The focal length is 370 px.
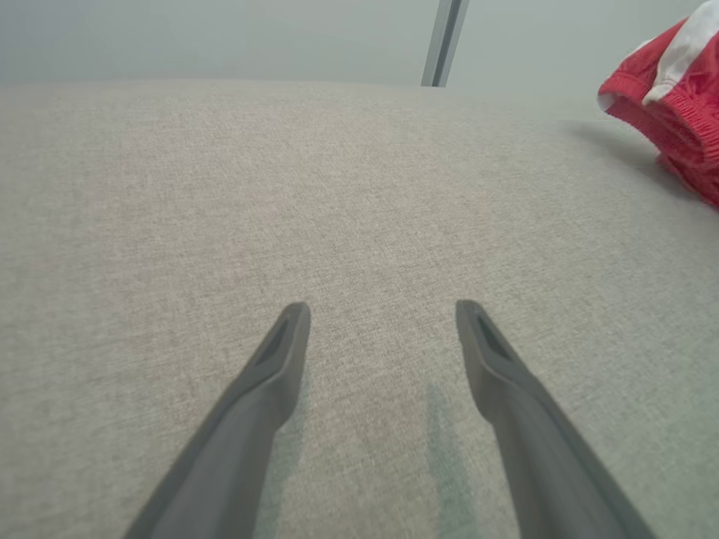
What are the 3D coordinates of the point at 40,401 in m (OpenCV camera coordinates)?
(-0.087, 0.036, 0.105)

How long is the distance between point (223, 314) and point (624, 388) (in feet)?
0.51

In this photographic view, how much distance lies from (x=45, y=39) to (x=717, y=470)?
737 millimetres

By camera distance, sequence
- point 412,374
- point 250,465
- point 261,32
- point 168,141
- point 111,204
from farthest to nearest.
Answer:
point 261,32, point 168,141, point 111,204, point 412,374, point 250,465

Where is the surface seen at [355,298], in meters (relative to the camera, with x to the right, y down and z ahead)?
(-0.002, 0.011, 0.143)

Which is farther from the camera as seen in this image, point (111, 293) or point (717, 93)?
point (717, 93)

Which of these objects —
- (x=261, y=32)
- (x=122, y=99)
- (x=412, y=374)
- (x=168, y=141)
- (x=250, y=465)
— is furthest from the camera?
(x=261, y=32)

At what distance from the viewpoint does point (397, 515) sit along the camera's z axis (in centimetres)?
10.0

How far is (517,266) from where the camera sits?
0.17 meters

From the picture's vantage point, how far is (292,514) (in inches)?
3.80

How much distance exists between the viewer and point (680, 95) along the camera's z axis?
0.818 ft

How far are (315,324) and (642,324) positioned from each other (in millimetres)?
150

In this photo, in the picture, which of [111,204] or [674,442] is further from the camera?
[111,204]

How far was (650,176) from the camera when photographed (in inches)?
11.38

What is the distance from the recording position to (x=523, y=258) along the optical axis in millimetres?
177

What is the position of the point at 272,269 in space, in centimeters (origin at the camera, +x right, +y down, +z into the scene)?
(-3.4, 0.0, 14.8)

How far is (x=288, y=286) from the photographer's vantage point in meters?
0.14

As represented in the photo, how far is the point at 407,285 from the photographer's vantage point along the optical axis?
152 mm

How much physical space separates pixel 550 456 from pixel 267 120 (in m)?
0.24

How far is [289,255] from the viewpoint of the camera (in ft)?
0.51

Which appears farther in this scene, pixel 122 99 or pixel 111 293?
pixel 122 99

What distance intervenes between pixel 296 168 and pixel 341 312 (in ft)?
0.33
